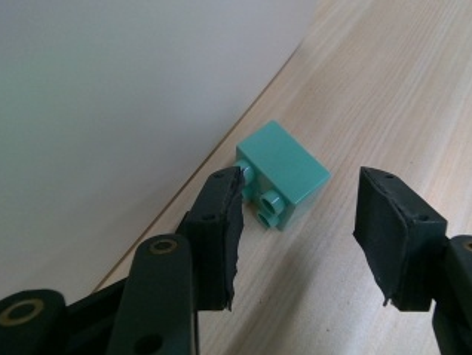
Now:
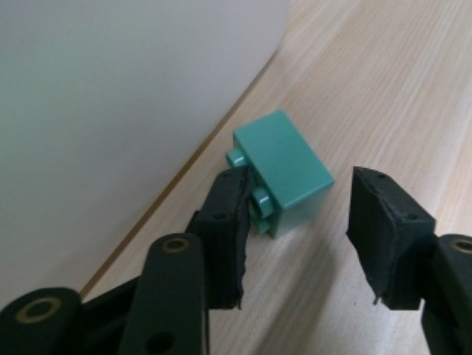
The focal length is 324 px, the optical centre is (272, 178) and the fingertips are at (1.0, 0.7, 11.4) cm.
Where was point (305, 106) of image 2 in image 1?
[322, 91]
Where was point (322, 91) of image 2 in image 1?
[337, 80]
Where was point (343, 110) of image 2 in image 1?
[355, 97]
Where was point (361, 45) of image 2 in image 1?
[370, 42]
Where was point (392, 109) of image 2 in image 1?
[396, 97]
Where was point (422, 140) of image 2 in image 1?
[420, 124]
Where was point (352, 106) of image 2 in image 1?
[362, 93]
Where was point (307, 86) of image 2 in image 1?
[325, 75]
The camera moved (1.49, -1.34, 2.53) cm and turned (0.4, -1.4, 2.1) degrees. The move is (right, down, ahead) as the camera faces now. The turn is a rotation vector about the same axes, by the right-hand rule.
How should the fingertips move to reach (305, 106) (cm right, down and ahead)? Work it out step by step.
Same point in image 1: (322, 91)
Lens distortion: small
Corrected for the turn = (322, 91) rotated by (-0.4, 1.4, -2.1) degrees = (327, 91)
Disparity in x = 327 - 305 = 22 px
Pixels from centre = 327 - 272 = 55 px
Depth = (focal length * move right - pixels from centre * move ahead) / disparity = (324 * 1.49 - 55 * 2.53) / 22 = (482.76 - 139.15) / 22 = 343.61 / 22 = 15.6 cm
Right of the camera = (x - centre x) * depth / focal length = (305 - 272) * 15.6 / 324 = 1.6 cm
Down from the camera = (y - centre y) * depth / focal length = (106 - 178) * 15.6 / 324 = -3.5 cm
From the fingertips = (right, down, depth) - fingertips = (1.6, -3.5, 15.6) - (1.0, 0.7, 11.4) = (0.6, -4.2, 4.2) cm
Between the fingers? no
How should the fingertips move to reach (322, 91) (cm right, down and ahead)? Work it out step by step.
Same point in image 1: (337, 80)
Lens distortion: small
Corrected for the turn = (337, 80) rotated by (-0.4, 1.4, -2.1) degrees = (342, 80)
Disparity in x = 342 - 322 = 20 px
Pixels from centre = 342 - 272 = 70 px
Depth = (focal length * move right - pixels from centre * move ahead) / disparity = (324 * 1.49 - 70 * 2.53) / 20 = (482.76 - 177.1) / 20 = 305.66 / 20 = 15.3 cm
Right of the camera = (x - centre x) * depth / focal length = (322 - 272) * 15.3 / 324 = 2.4 cm
Down from the camera = (y - centre y) * depth / focal length = (91 - 178) * 15.3 / 324 = -4.1 cm
From the fingertips = (right, down, depth) - fingertips = (2.4, -4.1, 15.3) - (1.0, 0.7, 11.4) = (1.4, -4.8, 3.9) cm
Between the fingers? no
